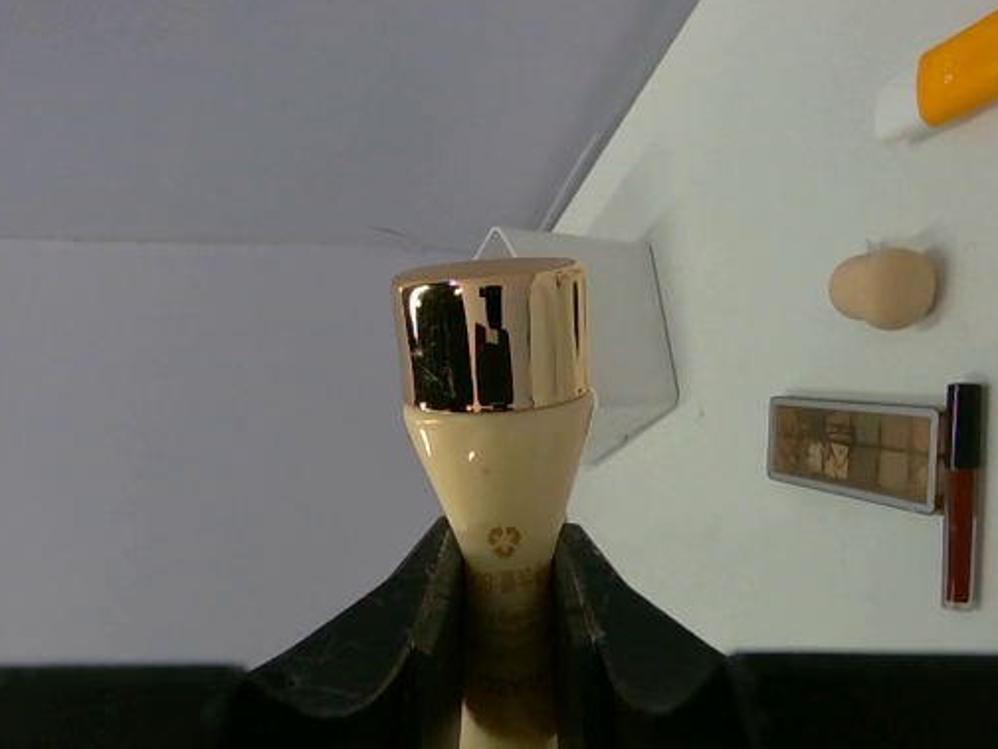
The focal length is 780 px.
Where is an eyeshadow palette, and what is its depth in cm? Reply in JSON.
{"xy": [858, 450], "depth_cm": 41.3}
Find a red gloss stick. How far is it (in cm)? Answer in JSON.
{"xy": [963, 393], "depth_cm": 34.6}
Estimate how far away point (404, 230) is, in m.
0.88
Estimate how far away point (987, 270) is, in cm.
34.3
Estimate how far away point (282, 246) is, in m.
0.86
